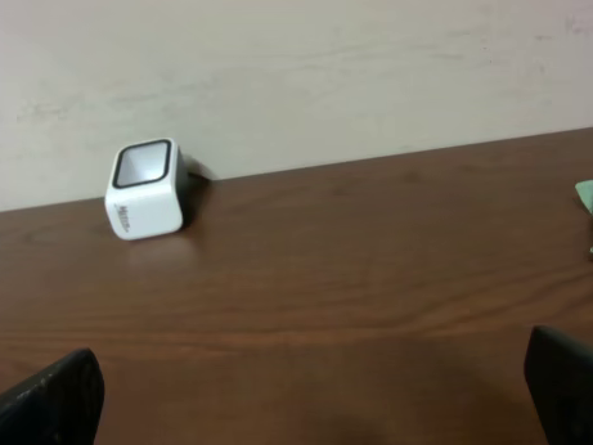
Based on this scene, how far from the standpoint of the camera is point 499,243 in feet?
1.276

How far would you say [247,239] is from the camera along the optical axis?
0.473 m

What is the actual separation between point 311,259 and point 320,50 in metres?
0.268

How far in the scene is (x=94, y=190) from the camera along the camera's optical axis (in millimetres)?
646

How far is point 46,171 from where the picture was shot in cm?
63.4

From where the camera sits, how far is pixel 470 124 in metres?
0.562

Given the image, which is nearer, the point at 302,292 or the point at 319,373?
the point at 319,373

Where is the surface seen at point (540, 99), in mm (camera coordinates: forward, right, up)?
(541, 321, 162)

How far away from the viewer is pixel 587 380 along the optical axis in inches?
2.89

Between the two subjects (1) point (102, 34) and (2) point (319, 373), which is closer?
(2) point (319, 373)

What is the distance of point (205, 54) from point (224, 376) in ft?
1.300

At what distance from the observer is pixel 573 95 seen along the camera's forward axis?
53.7 cm

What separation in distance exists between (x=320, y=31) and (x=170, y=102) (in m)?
0.219

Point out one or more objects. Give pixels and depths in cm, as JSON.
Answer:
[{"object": "scanner", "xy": [144, 190], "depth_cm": 47.6}]

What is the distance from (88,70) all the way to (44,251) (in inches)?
9.59

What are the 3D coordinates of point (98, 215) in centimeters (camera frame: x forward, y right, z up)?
(60.2, -28.5, 1.0)

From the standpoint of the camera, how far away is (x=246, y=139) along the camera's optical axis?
584 mm
